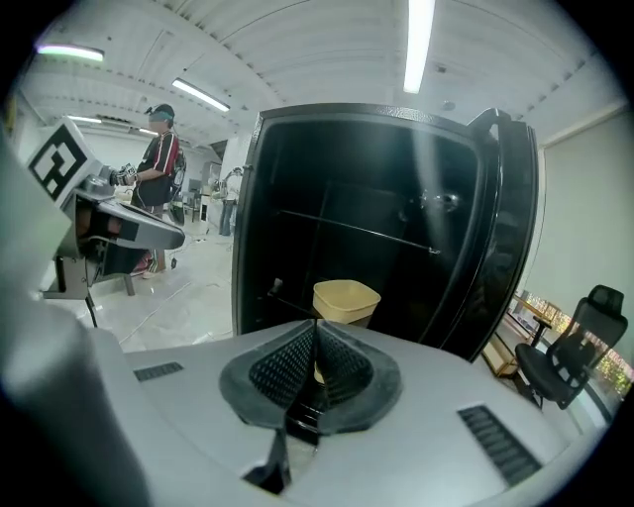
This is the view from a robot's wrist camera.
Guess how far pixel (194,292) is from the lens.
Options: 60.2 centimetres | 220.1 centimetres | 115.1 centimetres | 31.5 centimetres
115.1 centimetres

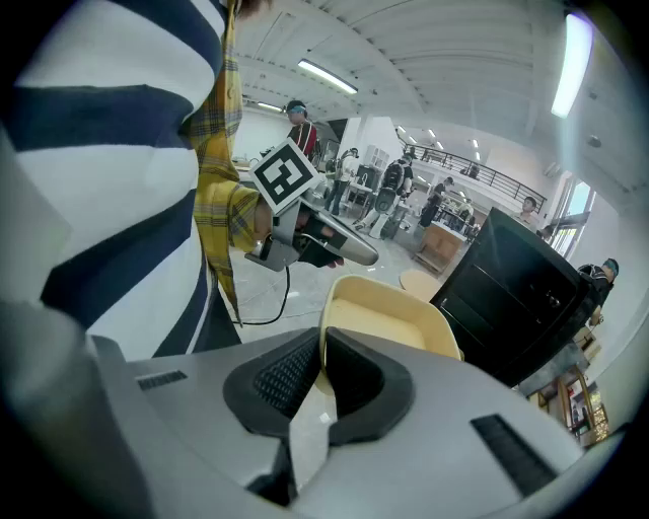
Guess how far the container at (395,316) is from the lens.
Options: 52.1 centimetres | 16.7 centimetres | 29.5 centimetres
16.7 centimetres

